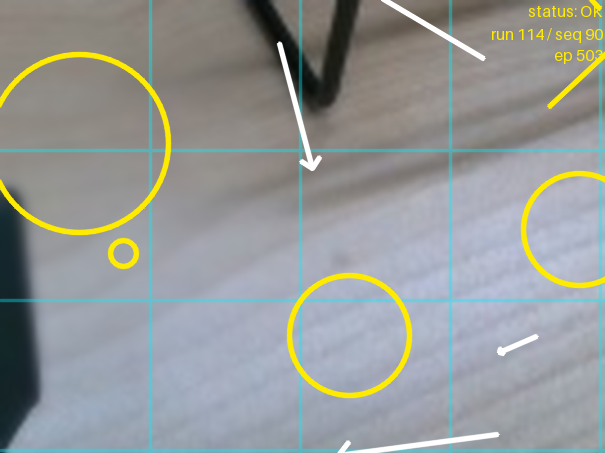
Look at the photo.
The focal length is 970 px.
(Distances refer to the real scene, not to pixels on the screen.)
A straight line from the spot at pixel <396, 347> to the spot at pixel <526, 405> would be 1 inch long.
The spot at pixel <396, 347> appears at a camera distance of 7 inches.
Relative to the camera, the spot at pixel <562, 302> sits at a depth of 7 inches.
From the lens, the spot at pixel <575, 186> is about 8 inches away.
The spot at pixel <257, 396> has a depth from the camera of 6 inches.
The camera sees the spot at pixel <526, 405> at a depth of 7 inches.
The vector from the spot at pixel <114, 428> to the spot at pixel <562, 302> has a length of 3 inches.
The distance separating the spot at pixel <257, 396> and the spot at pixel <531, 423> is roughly 2 inches.
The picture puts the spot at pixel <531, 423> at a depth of 7 inches.
